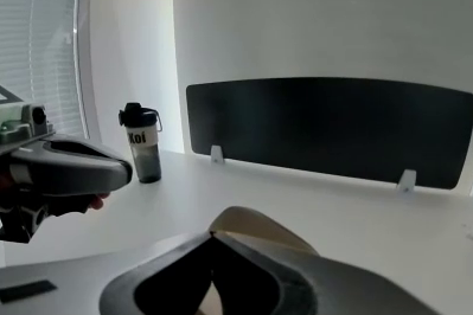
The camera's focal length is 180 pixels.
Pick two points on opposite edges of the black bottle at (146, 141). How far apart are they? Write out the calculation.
True span ≈ 20.6 cm
Endpoints: (134, 102), (159, 179)
Span in pixels = √((159 − 134)² + (179 − 102)²) = 81 px
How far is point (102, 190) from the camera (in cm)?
13.4
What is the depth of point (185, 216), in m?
0.33
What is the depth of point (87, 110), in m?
0.51
